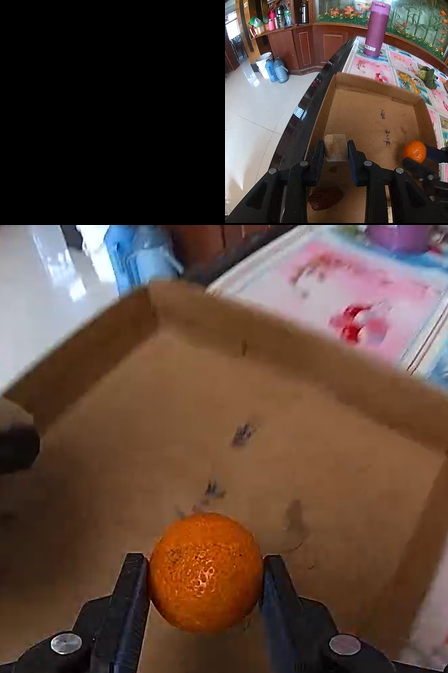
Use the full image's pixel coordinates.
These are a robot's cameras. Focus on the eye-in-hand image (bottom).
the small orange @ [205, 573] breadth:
0.032 m.
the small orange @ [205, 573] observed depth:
0.108 m.
